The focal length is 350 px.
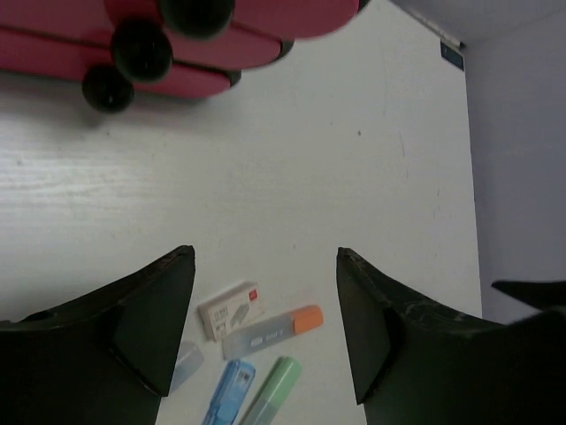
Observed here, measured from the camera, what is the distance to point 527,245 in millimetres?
673

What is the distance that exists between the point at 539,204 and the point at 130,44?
0.76 m

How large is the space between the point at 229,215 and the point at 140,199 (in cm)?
8.2

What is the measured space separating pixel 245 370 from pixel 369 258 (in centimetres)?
22.5

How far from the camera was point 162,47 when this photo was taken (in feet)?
0.57

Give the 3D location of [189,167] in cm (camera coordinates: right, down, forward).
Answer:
(-7.3, -4.1, 29.3)

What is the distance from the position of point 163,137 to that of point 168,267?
0.19 metres

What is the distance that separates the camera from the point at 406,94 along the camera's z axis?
1.787 ft

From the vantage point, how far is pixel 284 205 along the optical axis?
36.1cm

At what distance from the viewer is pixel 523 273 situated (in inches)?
26.67

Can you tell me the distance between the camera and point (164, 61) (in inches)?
7.00

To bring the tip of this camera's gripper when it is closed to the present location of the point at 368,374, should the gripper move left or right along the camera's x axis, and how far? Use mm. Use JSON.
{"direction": "right", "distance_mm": 31}

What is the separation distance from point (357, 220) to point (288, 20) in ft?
0.98

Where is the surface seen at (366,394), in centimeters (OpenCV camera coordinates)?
(2.6, 5.1, 9.8)

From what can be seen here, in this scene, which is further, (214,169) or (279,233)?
(279,233)

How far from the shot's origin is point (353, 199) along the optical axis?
43.9cm

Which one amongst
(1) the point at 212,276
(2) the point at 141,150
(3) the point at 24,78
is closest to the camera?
(3) the point at 24,78

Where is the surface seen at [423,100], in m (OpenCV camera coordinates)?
(0.247, -0.194, 0.581)

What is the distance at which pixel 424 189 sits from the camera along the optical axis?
56.5 centimetres

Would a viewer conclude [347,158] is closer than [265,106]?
No

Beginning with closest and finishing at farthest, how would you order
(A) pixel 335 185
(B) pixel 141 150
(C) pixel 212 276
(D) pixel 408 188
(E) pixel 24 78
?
(E) pixel 24 78, (B) pixel 141 150, (C) pixel 212 276, (A) pixel 335 185, (D) pixel 408 188

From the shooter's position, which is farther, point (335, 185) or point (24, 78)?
point (335, 185)

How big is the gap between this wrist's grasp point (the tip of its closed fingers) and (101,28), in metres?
0.14

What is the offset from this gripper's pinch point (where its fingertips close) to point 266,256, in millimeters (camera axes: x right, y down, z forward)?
(-4, 23, 193)

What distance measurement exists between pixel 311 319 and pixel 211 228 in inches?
5.63

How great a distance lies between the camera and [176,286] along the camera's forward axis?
0.13 m

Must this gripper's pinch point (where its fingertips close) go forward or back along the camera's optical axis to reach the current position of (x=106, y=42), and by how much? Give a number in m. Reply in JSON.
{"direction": "forward", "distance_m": 0.040}
